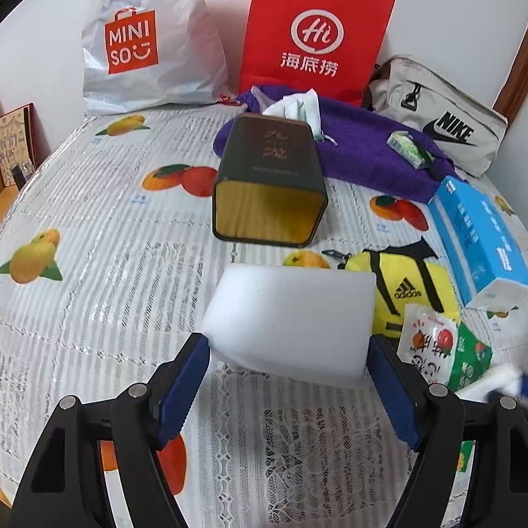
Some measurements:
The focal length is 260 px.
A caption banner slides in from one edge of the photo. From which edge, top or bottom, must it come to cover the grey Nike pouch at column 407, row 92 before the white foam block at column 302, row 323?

top

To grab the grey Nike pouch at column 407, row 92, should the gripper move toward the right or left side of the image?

right

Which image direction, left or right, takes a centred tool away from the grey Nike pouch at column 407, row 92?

left

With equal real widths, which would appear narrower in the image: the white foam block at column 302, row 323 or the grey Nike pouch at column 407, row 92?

the grey Nike pouch

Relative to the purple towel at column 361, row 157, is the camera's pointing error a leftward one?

yes

